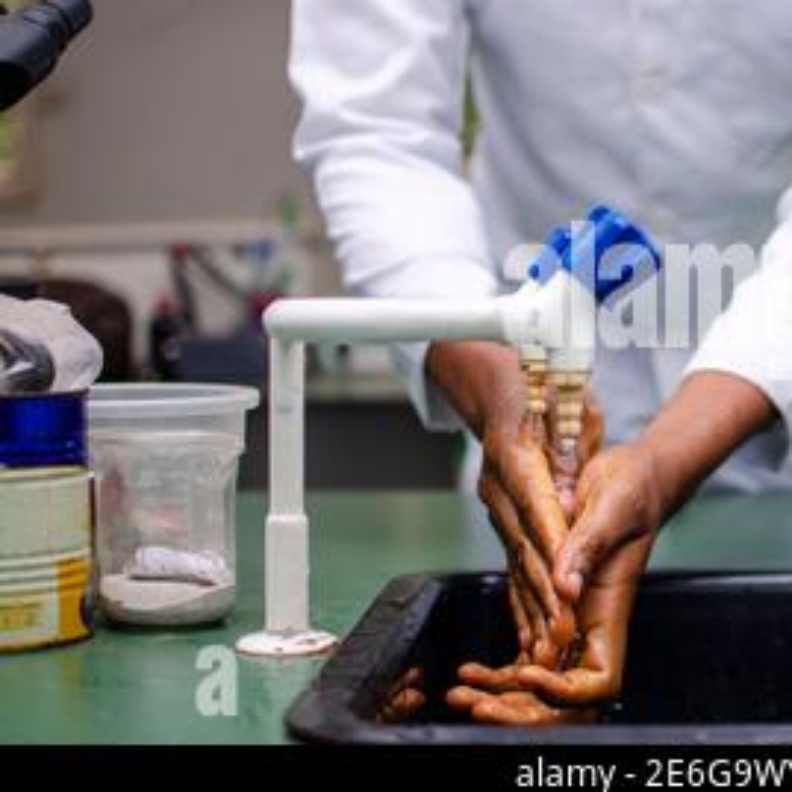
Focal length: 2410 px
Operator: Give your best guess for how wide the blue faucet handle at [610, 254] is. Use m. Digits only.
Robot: 0.04
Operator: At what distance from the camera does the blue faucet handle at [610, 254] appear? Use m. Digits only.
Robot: 1.19
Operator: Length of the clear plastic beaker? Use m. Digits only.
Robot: 0.12
